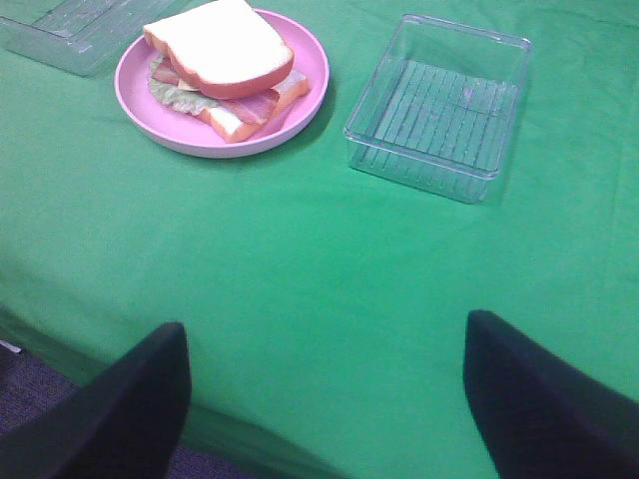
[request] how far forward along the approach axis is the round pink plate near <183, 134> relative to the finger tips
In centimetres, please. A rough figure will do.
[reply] 37 cm.
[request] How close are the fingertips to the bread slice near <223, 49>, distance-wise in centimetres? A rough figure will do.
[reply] The fingertips are 41 cm from the bread slice near <223, 49>.
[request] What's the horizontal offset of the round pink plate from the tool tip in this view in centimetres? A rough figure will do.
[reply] It's 12 cm left.
